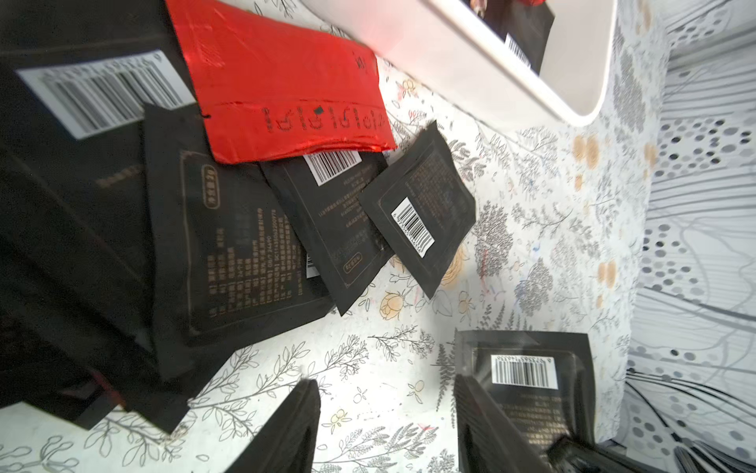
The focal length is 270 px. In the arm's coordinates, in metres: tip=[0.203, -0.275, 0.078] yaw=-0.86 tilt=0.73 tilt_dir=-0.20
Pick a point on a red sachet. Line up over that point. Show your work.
Red sachet: pixel (287, 91)
Going straight down, the gripper lands at: (313, 330)
Gap right in the image ≈ -0.021 m
Gap up in the image ≈ 0.105 m
Image right, in the arm's axes = (cos(yaw), sin(yaw)) = (cos(-0.86), sin(-0.86)) = (0.652, -0.758)
Image up, in the arm's axes = (-sin(yaw), cos(yaw)) = (0.758, 0.652)
Move = gap right × image right + gap up × image up = -0.021 × (0.652, -0.758) + 0.105 × (0.758, 0.652) = (0.066, 0.084) m
Target = tip + move = (0.203, -0.275) + (0.066, 0.084) = (0.269, -0.191) m
Length of the move = √(0.066² + 0.084²) = 0.107 m
Lined up before the move (within 0.02 m)? 0.107 ≥ 0.02, so no
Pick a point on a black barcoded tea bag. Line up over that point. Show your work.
Black barcoded tea bag: pixel (418, 202)
Going straight down, the gripper lands at: (313, 330)
Gap right in the image ≈ 0.067 m
Gap up in the image ≈ 0.068 m
Image right, in the arm's axes = (cos(yaw), sin(yaw)) = (cos(-0.86), sin(-0.86)) = (0.652, -0.758)
Image up, in the arm's axes = (-sin(yaw), cos(yaw)) = (0.758, 0.652)
Move = gap right × image right + gap up × image up = 0.067 × (0.652, -0.758) + 0.068 × (0.758, 0.652) = (0.095, -0.006) m
Target = tip + move = (0.203, -0.275) + (0.095, -0.006) = (0.298, -0.281) m
Length of the move = √(0.095² + (-0.006)²) = 0.095 m
Lined up before the move (within 0.02 m)? 0.095 ≥ 0.02, so no
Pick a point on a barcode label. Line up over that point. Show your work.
Barcode label: pixel (95, 94)
Going straight down, the gripper lands at: (313, 330)
Gap right in the image ≈ -0.075 m
Gap up in the image ≈ 0.089 m
Image right, in the arm's axes = (cos(yaw), sin(yaw)) = (cos(-0.86), sin(-0.86)) = (0.652, -0.758)
Image up, in the arm's axes = (-sin(yaw), cos(yaw)) = (0.758, 0.652)
Move = gap right × image right + gap up × image up = -0.075 × (0.652, -0.758) + 0.089 × (0.758, 0.652) = (0.019, 0.115) m
Target = tip + move = (0.203, -0.275) + (0.019, 0.115) = (0.222, -0.160) m
Length of the move = √(0.019² + 0.115²) = 0.117 m
Lined up before the move (within 0.02 m)? 0.117 ≥ 0.02, so no
